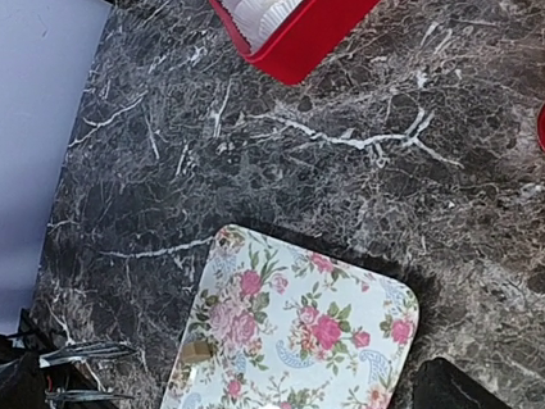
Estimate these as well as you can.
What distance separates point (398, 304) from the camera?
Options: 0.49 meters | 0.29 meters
0.29 meters
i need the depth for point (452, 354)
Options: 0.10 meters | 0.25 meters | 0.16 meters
0.25 meters
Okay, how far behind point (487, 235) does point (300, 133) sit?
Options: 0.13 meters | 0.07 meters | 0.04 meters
0.13 meters
